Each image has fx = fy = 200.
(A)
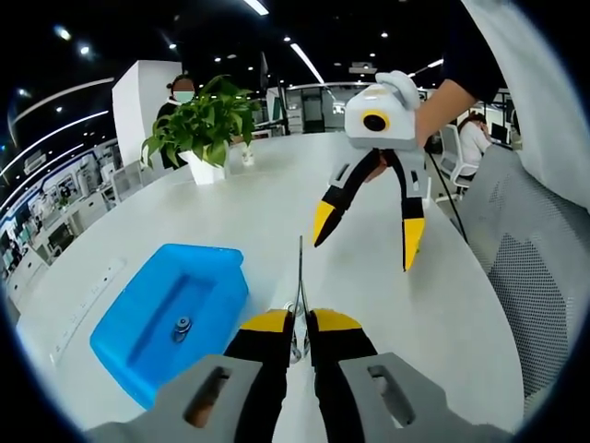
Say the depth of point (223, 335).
0.142m
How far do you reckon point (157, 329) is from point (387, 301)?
0.247m
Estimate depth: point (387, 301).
0.168m
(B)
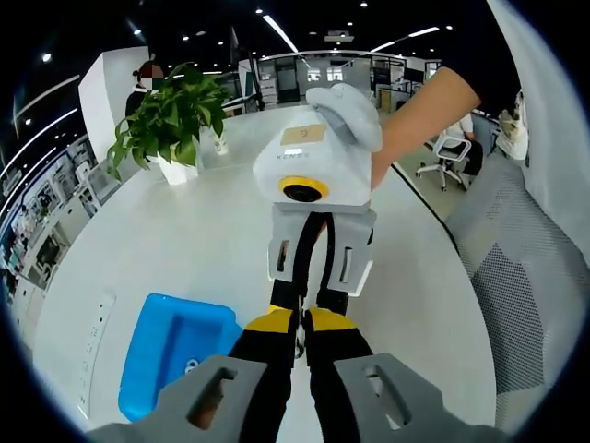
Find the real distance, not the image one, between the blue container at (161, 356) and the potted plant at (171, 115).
0.437m
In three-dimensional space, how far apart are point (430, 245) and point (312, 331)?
0.250m
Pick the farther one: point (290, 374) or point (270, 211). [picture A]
Point (270, 211)
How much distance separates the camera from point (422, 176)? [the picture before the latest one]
0.165m
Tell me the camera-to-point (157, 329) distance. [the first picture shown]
0.147m
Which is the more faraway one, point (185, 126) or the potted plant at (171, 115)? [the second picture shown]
Point (185, 126)
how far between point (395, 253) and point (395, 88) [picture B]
5.935m
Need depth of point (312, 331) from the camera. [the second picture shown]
0.083m
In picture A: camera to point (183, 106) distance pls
0.445m
